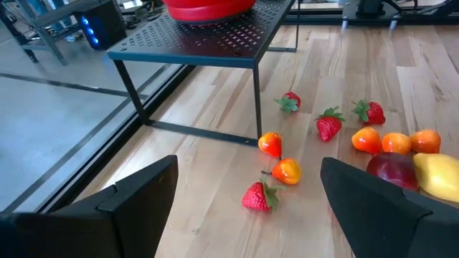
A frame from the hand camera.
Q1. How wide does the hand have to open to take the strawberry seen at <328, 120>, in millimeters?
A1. The estimated width of the strawberry seen at <328, 120> is 40 mm.

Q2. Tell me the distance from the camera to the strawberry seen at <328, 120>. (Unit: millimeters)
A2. The strawberry seen at <328, 120> lies at roughly 322 mm from the camera.

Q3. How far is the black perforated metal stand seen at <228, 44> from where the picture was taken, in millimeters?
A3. In this image, the depth of the black perforated metal stand seen at <228, 44> is roughly 287 mm.

